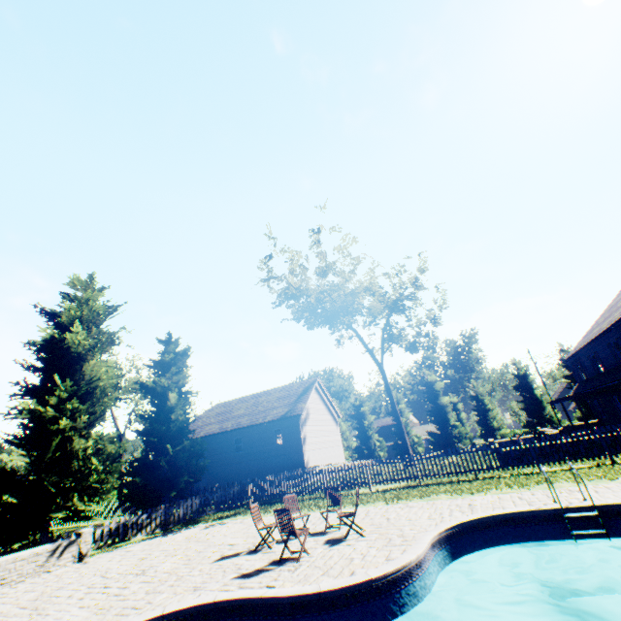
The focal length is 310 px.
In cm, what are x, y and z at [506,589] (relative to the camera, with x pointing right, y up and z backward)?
(486, -690, -768)

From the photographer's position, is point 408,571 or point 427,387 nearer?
point 408,571

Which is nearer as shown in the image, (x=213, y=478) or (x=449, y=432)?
(x=213, y=478)

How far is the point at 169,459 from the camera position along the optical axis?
65.9 ft

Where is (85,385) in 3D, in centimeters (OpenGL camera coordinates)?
(-1093, -366, -1511)

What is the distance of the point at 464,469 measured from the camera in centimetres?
1510

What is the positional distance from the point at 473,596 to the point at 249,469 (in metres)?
27.6

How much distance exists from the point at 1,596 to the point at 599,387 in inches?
1344

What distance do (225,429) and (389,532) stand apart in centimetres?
2907

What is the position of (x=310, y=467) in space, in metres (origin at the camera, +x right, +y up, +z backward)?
(-0.04, -13.80, -27.34)

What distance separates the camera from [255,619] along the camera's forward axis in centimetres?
567

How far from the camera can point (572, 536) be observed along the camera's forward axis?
297 inches

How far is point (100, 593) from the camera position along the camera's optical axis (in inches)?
296

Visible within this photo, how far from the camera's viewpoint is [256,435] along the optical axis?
32312 millimetres

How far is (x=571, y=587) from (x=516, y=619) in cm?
150

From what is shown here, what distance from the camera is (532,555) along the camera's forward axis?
7.86 metres

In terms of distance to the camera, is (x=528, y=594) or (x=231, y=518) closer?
(x=528, y=594)

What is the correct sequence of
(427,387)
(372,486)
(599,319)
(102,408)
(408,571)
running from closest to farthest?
(408,571)
(102,408)
(372,486)
(599,319)
(427,387)

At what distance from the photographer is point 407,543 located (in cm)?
725

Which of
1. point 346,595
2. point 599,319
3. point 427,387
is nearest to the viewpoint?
point 346,595

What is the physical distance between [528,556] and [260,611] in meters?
6.84

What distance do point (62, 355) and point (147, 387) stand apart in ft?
21.9

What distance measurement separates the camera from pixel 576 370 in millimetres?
30984
